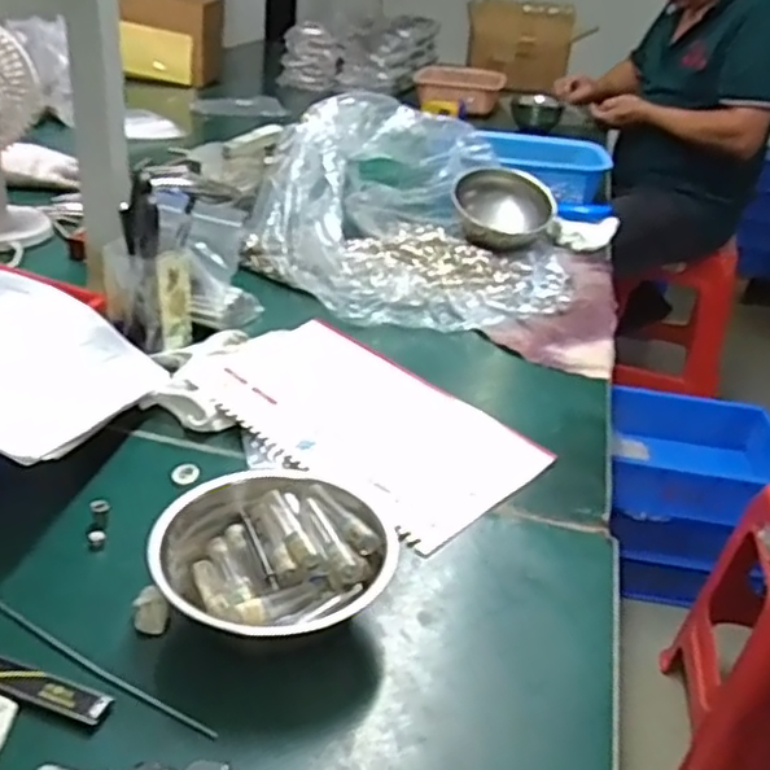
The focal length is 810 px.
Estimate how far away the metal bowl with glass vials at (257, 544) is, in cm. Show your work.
Edge pixels: (145, 551), (399, 551)
Physical span ≈ 13.8 cm
Span in pixels = 399 - 145 = 254 px
Depth = focal length * physical span / span in pixels = 810 * 13.8 / 254 = 44.0 cm
